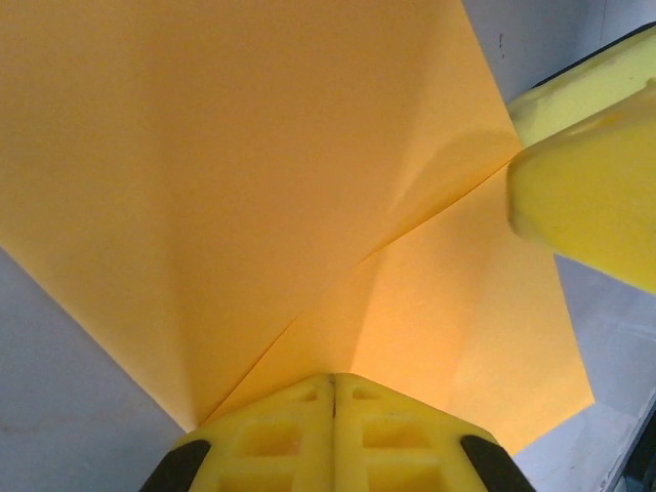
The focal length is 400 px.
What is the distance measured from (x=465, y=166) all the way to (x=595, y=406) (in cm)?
16.5

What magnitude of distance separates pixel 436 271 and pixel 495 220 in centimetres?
2.9

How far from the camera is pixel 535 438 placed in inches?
6.49

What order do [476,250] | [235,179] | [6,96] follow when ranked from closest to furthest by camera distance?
[6,96], [235,179], [476,250]

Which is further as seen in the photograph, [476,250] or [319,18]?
[476,250]

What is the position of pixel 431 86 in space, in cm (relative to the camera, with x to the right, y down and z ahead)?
(2.5, -3.9, 9.8)

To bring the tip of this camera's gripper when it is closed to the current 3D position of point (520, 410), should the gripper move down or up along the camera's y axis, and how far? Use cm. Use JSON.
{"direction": "down", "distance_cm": 2.8}

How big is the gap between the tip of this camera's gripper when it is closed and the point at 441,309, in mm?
40

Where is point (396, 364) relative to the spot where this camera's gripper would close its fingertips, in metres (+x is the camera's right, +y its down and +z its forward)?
(0.016, -0.003, 0.013)

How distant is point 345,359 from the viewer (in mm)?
97

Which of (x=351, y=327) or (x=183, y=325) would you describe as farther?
(x=351, y=327)

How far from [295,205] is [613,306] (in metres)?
0.186

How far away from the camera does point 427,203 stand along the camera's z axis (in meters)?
0.105

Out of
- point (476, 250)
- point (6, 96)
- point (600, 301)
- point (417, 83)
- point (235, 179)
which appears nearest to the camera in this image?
point (6, 96)

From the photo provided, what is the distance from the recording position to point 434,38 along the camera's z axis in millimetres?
97

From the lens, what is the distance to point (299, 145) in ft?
0.264

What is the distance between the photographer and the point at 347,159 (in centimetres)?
8.8

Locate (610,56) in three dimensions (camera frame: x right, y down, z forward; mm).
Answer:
(72, -48, 101)

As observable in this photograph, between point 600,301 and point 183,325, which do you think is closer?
point 183,325

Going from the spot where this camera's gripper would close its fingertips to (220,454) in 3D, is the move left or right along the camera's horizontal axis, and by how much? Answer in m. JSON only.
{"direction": "left", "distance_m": 0.018}

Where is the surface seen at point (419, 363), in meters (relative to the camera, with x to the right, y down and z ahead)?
(0.025, 0.033, 0.112)

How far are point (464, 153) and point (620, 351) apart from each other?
17.2 centimetres

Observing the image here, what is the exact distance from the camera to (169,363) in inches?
2.86

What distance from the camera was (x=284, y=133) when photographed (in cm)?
7.8

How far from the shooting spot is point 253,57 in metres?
0.072

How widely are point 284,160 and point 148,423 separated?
5.5 cm
